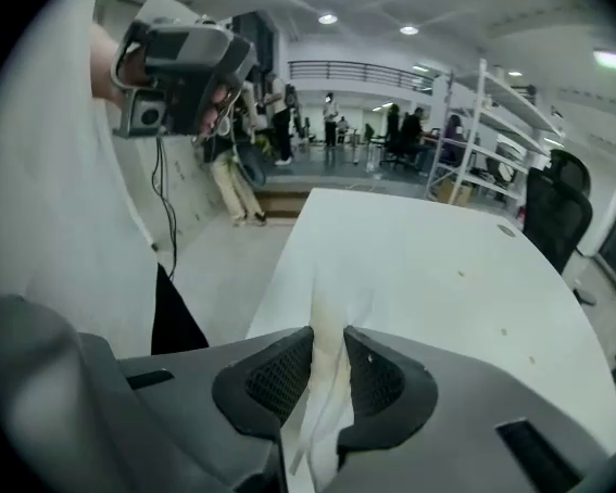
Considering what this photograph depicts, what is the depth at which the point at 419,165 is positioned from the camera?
8.327 ft

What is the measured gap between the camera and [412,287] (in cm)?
15.6

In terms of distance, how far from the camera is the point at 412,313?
0.437 ft

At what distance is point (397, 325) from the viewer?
127mm

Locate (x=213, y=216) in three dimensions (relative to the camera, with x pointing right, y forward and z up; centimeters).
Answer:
(-121.1, 197.1, 37.8)

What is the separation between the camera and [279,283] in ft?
0.563

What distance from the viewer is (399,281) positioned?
0.539ft

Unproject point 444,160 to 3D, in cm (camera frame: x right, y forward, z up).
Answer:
(200.9, 180.1, 131.9)

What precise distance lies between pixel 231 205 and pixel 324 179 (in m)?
1.234

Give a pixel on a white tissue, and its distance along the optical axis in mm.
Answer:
[327, 379], 112 mm

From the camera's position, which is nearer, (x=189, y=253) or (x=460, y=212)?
(x=460, y=212)

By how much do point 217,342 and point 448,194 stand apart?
268.6 centimetres

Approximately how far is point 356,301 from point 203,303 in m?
1.306

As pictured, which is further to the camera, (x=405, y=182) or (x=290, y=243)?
(x=405, y=182)

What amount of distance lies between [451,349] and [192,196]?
7.063 ft

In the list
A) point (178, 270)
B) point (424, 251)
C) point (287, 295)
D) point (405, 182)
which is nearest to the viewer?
point (287, 295)

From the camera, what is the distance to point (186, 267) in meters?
1.364

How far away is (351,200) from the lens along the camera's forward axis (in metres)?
0.332
